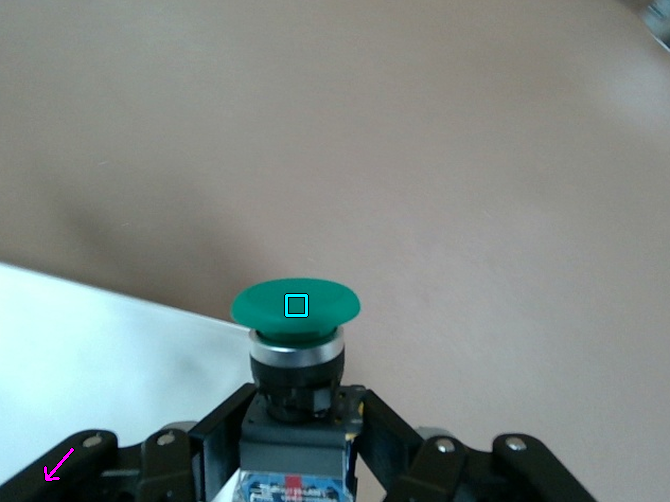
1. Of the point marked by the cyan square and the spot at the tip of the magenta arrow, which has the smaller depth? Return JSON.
{"estimate": "spot at the tip of the magenta arrow"}
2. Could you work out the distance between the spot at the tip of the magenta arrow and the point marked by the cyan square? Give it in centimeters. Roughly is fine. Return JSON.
{"estimate_cm": 7}
